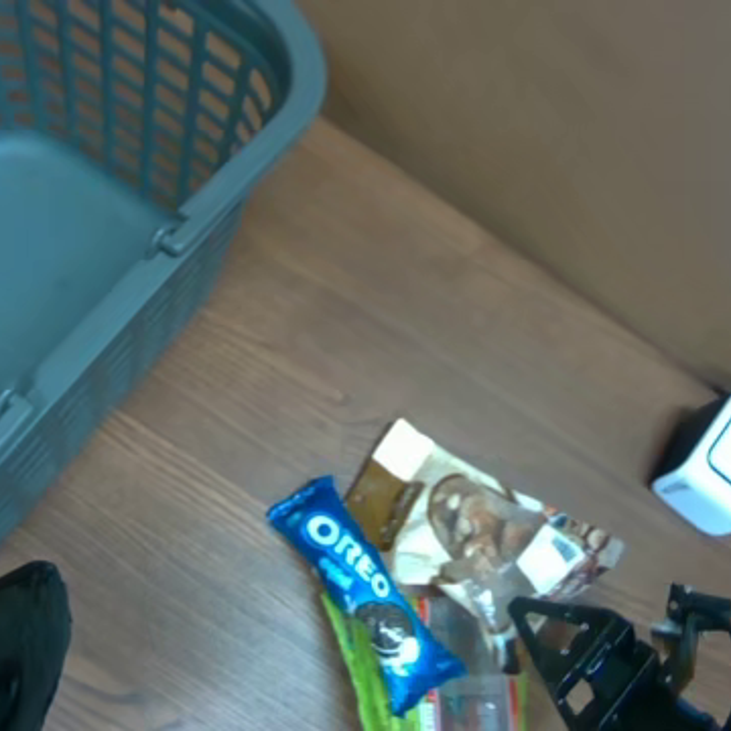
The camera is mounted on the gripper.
[request] Teleop check — nudging the hand 800 mm forward, would it still be short of the blue Oreo biscuit pack at (311, 518)?
[reply] nope
[request] Looking at the image, how far left or right of the fingertips is the blue Oreo biscuit pack at (311, 518), in mm?
[reply] left: 78 mm
